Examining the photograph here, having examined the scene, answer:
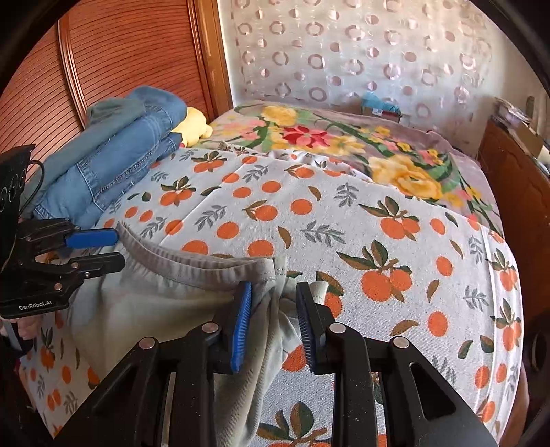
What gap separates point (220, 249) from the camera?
0.580ft

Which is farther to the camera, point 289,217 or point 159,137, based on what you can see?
point 159,137

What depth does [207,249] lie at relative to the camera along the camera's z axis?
178mm

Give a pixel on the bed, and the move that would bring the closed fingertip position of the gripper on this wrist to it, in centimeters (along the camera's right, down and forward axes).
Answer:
(309, 206), offset (3.4, -6.6, 7.0)

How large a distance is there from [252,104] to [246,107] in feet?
0.201

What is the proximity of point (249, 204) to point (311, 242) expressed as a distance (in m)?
0.076

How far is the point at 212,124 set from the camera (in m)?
0.907

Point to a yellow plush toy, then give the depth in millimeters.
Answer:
(195, 130), 707 millimeters

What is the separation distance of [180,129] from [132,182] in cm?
53.7

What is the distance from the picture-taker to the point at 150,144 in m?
0.226

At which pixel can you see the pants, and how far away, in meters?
(144, 309), 0.128 meters

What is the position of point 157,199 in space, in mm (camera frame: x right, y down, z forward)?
(-144, -46, 232)

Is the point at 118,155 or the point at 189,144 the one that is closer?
the point at 118,155

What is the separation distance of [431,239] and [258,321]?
0.570 feet

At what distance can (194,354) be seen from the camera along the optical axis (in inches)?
2.42

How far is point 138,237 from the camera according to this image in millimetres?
169

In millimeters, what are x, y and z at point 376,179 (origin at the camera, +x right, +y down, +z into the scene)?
(348, -190, 626)

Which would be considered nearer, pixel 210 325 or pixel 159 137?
pixel 210 325

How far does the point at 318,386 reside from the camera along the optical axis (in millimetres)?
105

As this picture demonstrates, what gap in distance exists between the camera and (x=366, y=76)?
1.217m

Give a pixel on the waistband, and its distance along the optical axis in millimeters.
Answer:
(213, 264), 139 millimeters
